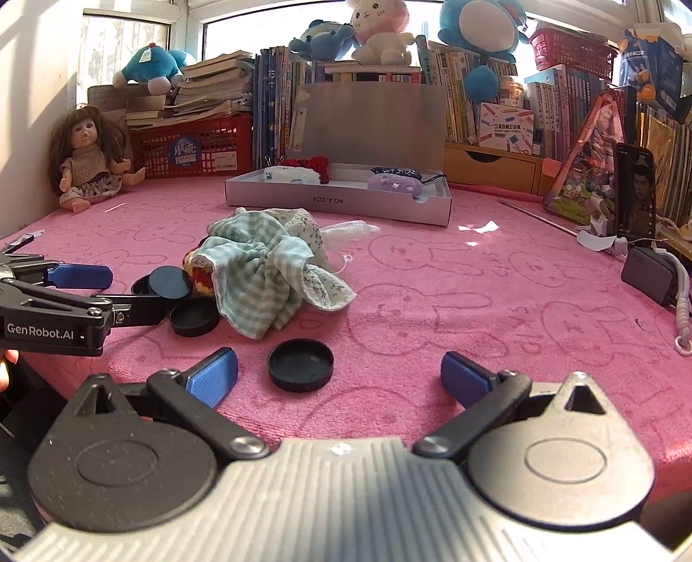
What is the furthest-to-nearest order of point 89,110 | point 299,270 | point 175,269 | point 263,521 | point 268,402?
point 89,110 > point 175,269 > point 299,270 > point 268,402 > point 263,521

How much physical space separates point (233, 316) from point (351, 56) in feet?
2.44

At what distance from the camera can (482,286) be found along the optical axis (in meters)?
0.24

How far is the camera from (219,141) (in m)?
0.66

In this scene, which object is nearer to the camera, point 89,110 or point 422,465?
point 422,465

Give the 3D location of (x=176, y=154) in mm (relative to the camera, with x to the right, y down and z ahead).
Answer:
(-420, -305, 698)

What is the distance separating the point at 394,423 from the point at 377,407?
0.45 inches

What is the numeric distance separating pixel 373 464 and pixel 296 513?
0.058 feet

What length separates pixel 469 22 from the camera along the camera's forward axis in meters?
0.50

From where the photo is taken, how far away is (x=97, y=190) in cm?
52.5

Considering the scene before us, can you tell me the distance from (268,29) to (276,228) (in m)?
0.91

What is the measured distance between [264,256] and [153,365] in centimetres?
9.2

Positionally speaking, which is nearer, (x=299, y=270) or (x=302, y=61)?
(x=299, y=270)

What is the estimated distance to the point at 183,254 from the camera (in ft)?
0.92

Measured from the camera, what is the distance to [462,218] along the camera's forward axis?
416mm

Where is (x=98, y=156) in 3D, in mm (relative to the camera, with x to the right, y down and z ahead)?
(-527, -256, 514)

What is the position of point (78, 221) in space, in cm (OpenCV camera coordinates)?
(-44.4, -9.0, 40.2)

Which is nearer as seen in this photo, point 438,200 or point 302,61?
point 438,200

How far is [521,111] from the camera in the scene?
0.53m

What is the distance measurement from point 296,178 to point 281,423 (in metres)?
0.41

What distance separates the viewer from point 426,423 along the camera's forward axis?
0.419 ft

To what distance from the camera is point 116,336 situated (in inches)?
6.65

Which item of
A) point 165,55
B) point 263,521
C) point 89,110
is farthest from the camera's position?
point 165,55
